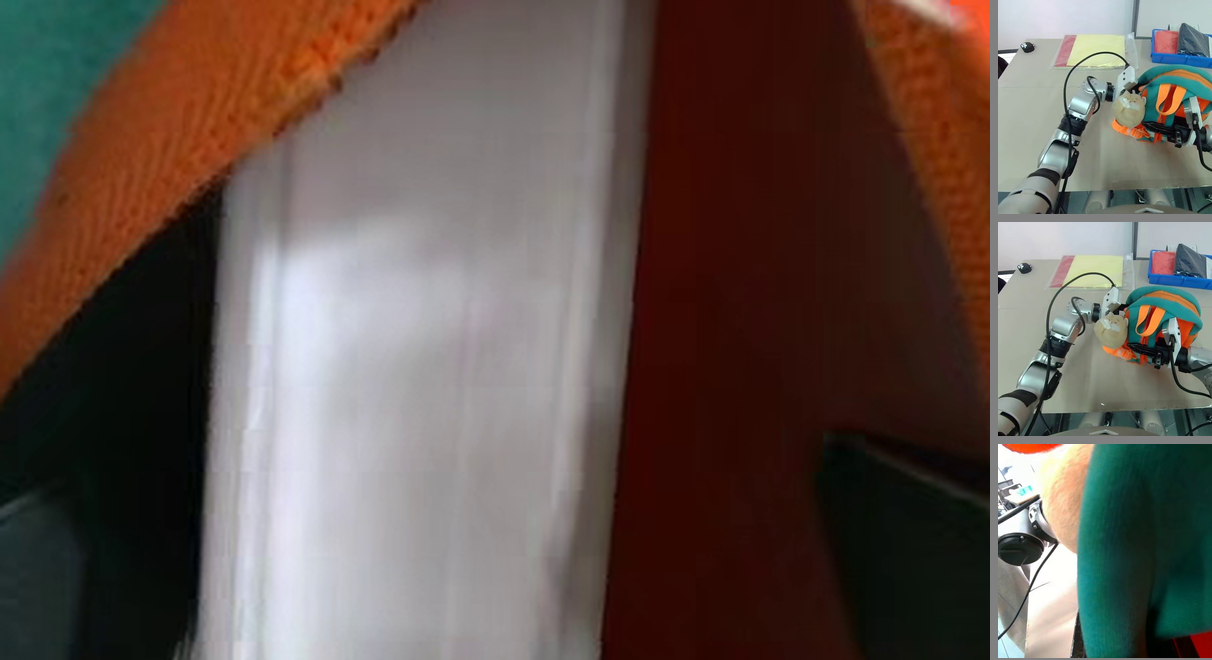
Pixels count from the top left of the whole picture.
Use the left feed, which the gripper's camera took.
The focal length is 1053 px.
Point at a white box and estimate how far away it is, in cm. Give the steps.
Position in the image: (422, 457)
Endpoints: (212, 389), (617, 431)
Size in pixels = √((617 − 212)² + (431 − 389)²) = 407 px
Physical size ≈ 3.1 cm
Depth = focal length × physical size / size in pixels = 1053 × 3.1 / 407 = 8.0 cm
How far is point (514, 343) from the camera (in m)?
0.076
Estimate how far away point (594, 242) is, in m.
0.074
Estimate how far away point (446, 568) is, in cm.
8.0
